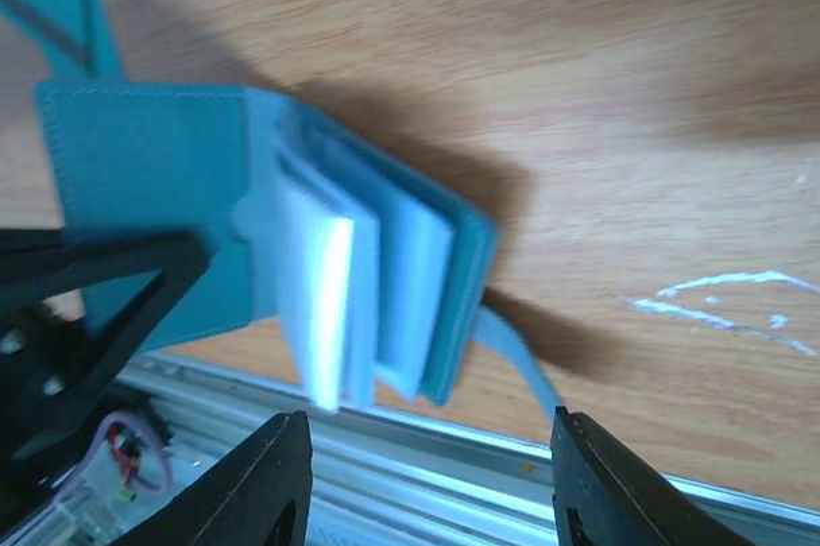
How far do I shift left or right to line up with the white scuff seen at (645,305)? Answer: right by 2.4 inches
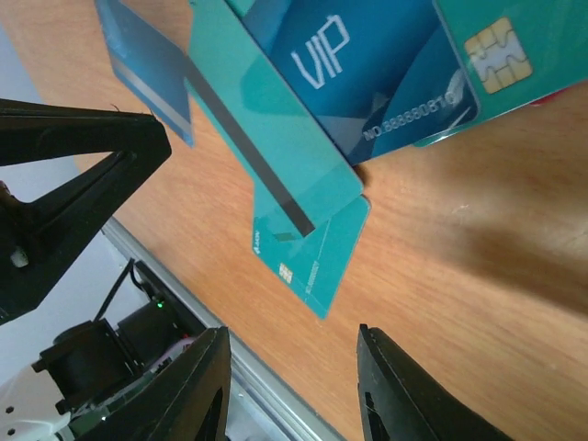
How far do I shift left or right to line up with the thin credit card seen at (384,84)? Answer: right by 0.8 inches
